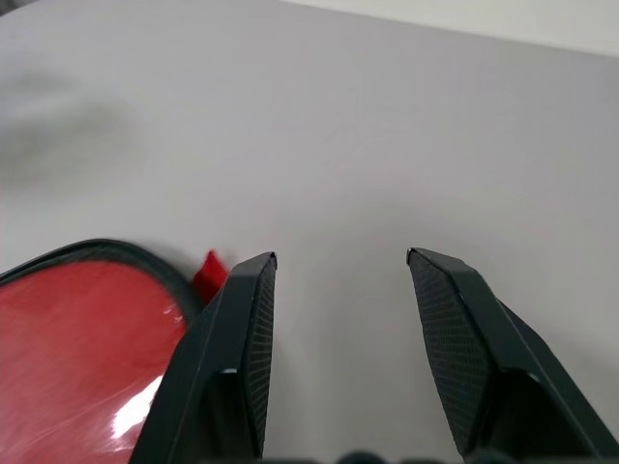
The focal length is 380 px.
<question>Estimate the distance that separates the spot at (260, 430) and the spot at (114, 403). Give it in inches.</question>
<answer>5.2 inches</answer>
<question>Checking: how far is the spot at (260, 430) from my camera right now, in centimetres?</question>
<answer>6.9 centimetres</answer>
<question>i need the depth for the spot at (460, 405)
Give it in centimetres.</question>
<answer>7.1 centimetres</answer>
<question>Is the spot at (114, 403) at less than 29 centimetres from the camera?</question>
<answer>yes</answer>
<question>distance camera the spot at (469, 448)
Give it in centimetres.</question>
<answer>6.9 centimetres</answer>
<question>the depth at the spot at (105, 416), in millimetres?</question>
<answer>166 millimetres</answer>
